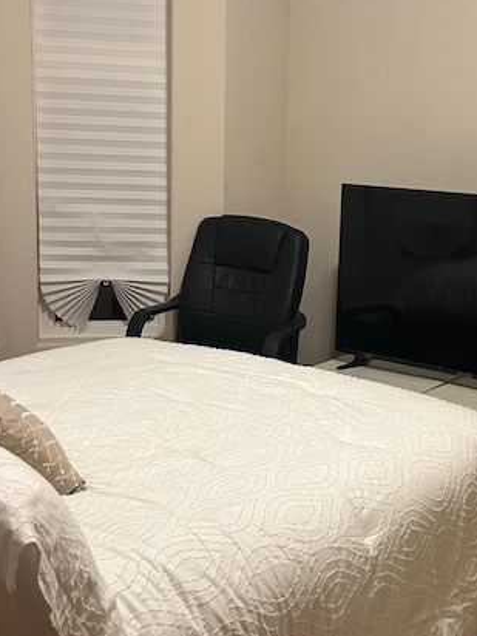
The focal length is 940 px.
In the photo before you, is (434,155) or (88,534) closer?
(88,534)

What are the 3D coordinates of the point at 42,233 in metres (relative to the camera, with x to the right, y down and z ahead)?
(-0.84, -0.36, 4.14)

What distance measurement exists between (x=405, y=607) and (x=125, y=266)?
8.32 feet

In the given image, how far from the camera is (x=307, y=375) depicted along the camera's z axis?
9.06 ft

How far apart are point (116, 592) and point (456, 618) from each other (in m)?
0.97

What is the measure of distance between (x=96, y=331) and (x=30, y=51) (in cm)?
121

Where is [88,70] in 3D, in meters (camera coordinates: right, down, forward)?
(-0.63, -1.05, 4.06)

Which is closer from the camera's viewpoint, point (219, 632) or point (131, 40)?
point (219, 632)

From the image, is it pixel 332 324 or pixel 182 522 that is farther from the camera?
pixel 332 324

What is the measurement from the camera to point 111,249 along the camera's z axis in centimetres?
419

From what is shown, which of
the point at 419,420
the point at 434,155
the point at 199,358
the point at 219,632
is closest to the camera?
the point at 219,632

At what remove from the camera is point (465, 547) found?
7.10ft

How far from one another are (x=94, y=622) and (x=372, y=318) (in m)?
2.81

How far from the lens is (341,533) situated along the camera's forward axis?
1.83 metres

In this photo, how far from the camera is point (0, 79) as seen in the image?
3.96m

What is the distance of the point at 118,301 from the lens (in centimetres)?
425

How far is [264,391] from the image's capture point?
8.58ft

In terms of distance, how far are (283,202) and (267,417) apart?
2327 millimetres

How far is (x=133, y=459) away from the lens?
208 centimetres

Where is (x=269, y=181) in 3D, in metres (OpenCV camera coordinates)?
(0.15, -0.64, 4.43)

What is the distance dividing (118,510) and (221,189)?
8.27ft

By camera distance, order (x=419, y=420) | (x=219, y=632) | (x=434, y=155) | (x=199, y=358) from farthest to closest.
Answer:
(x=434, y=155), (x=199, y=358), (x=419, y=420), (x=219, y=632)

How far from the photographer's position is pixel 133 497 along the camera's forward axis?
6.12 ft
